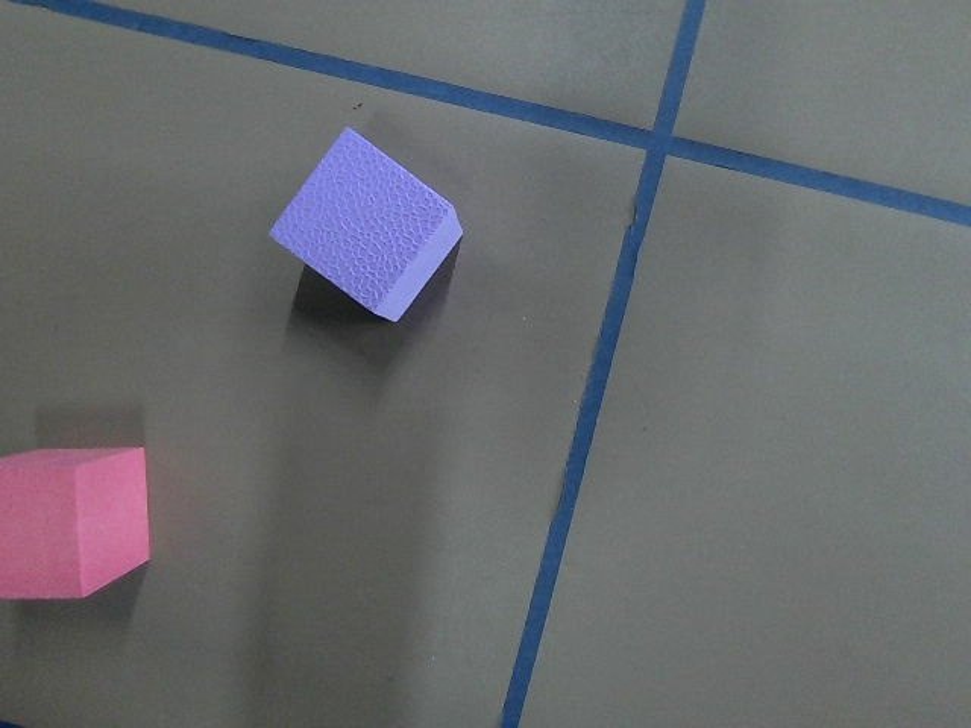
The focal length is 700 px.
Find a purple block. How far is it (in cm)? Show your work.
Position in the image: (366, 225)
Opposite edges: (306, 180), (432, 275)
Size in pixels = √((432 - 306)² + (275 - 180)²) = 158 px
Real size ≈ 7.3 cm
Depth = focal length × real size / size in pixels = 700 × 7.3 / 158 = 32.3 cm
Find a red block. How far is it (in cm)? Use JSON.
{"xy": [72, 520], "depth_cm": 31.2}
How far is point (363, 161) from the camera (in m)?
0.311
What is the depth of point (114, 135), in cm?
38.0
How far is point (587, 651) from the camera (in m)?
0.369
